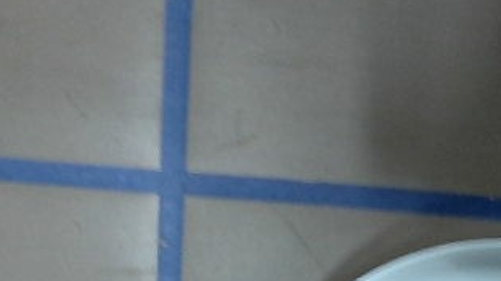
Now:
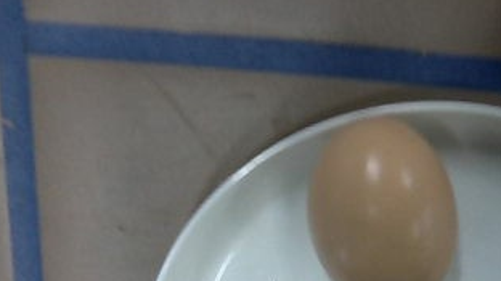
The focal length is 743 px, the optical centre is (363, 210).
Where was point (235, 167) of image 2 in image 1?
[340, 279]
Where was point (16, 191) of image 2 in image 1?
out of view
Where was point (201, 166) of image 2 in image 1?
[313, 278]
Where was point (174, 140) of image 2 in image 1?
[293, 258]
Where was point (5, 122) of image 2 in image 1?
[163, 244]
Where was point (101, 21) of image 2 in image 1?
[243, 171]
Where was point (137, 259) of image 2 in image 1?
out of view
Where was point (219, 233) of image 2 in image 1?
out of view
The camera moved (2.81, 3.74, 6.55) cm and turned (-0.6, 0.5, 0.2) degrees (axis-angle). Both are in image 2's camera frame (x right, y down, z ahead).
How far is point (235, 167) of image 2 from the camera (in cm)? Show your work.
Same point in image 1: (340, 279)
Lens distortion: small
Corrected for the turn = (340, 279) rotated by (0.6, -0.5, -0.2) degrees = (334, 271)
Shift in y = 271 - 167 = 104 px
Pixels from centre = 271 - 210 = 61 px
Depth = (focal length * move down - pixels from centre * move ahead) / shift = (743 * 3.74 - 61 * 6.55) / 104 = (2778.82 - 399.55) / 104 = 2379.27 / 104 = 22.9 cm
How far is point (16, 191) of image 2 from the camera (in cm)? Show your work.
Same point in image 1: out of view, so can't triangulate
Depth: about 23.5 cm
